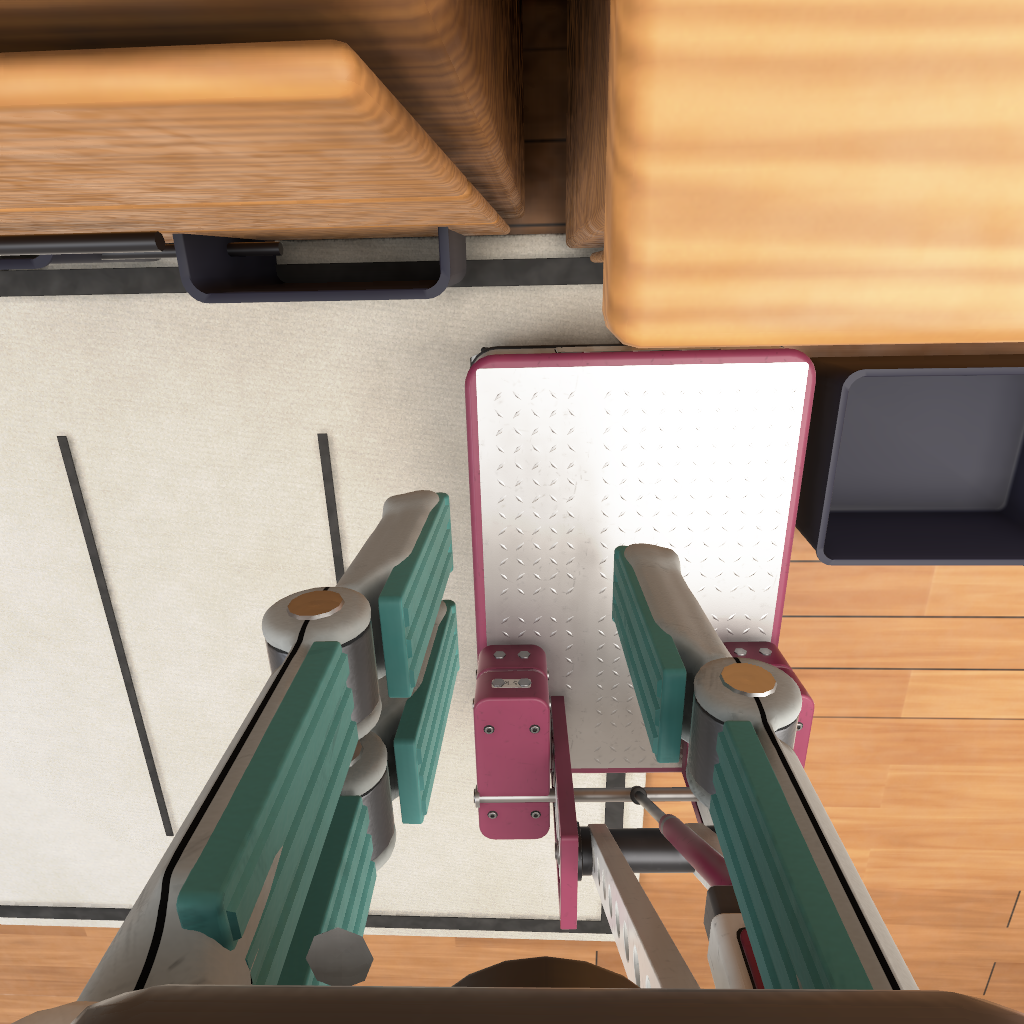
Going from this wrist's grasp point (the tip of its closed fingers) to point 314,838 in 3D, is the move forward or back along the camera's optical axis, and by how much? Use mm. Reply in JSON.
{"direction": "back", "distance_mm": 59}

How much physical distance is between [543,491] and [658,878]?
1202mm

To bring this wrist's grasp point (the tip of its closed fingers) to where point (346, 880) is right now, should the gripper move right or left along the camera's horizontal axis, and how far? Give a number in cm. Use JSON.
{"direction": "left", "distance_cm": 2.6}

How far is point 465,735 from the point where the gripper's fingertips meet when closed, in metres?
1.486

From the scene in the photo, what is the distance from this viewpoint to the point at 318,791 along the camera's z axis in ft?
0.240

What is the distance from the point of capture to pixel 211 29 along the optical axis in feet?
0.708

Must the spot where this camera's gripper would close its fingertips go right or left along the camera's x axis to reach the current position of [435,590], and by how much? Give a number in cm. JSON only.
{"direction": "left", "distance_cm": 1.9}

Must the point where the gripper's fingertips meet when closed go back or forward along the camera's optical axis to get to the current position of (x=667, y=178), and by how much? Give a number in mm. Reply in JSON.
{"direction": "forward", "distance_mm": 47}

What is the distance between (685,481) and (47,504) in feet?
4.221

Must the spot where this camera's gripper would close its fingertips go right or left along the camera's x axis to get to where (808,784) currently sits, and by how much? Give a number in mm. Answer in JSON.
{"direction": "right", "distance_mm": 33}

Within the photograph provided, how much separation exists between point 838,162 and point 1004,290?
0.061 meters

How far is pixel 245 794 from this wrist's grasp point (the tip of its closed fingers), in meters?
0.076

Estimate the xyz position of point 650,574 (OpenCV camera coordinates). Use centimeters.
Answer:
(2.7, 1.2, 12.8)

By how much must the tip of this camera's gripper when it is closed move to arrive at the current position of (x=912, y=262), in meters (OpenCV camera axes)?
(0.107, -0.092, 0.051)

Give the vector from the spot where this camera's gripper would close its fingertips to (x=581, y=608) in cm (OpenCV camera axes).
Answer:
(11.6, 14.4, 99.8)

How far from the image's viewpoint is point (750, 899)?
78 millimetres

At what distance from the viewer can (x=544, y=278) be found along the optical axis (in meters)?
1.155

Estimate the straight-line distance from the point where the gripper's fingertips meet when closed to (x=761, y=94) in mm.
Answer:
149

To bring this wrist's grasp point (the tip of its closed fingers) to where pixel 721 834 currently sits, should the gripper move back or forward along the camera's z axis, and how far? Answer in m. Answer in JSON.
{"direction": "back", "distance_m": 0.043}

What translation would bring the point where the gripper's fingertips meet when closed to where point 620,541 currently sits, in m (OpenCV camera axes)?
(0.175, 0.027, 0.952)
